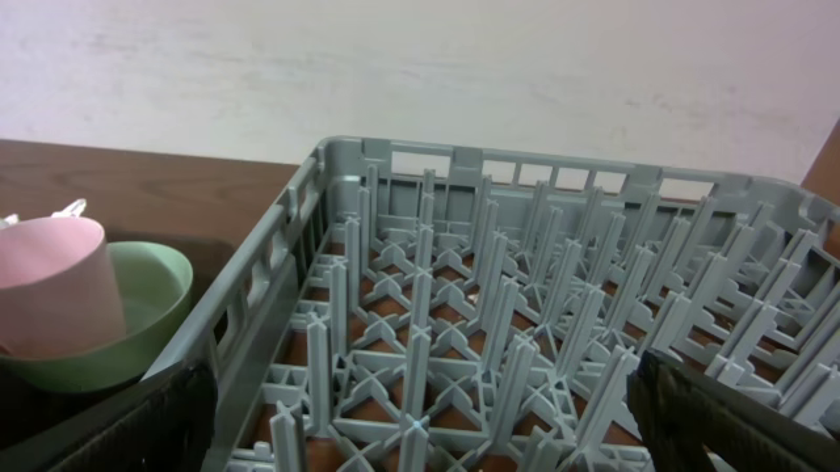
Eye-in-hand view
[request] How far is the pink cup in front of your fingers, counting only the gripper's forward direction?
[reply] 0.126 metres
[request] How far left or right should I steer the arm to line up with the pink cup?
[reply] Left: 0.204 metres
